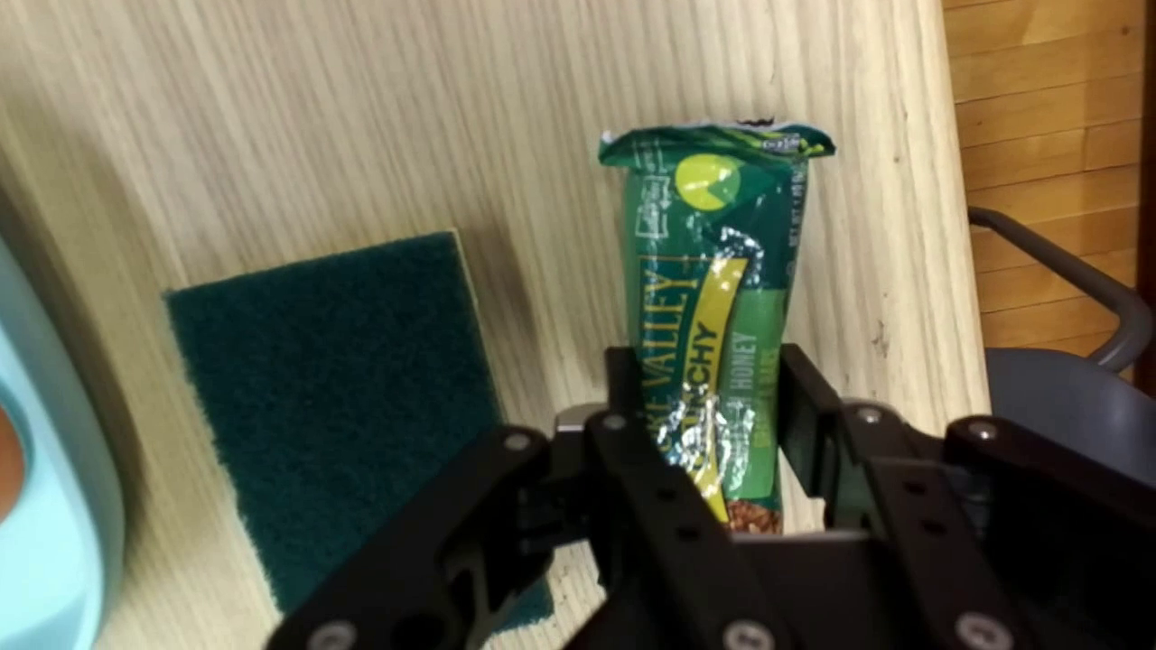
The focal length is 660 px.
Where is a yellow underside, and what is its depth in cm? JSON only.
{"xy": [335, 414], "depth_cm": 16.3}
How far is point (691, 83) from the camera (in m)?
0.166
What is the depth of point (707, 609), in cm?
7.2
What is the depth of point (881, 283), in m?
0.182
